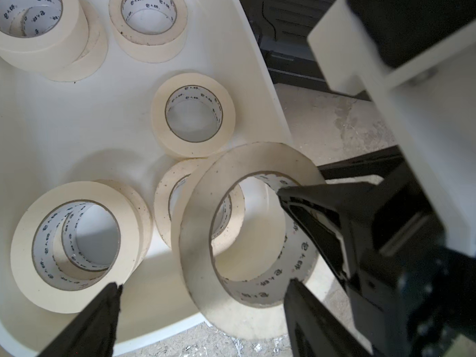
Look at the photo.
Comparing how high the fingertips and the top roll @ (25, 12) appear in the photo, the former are lower.
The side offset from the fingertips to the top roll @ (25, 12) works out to 244 mm left.
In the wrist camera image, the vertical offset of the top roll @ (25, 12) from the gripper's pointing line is 123 mm up.
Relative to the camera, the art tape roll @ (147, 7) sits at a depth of 378 mm.
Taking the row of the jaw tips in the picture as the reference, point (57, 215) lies above it.
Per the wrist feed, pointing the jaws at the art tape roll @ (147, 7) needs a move up.
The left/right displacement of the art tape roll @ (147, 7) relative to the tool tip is 98 mm left.
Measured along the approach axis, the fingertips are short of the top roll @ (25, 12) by 298 mm.
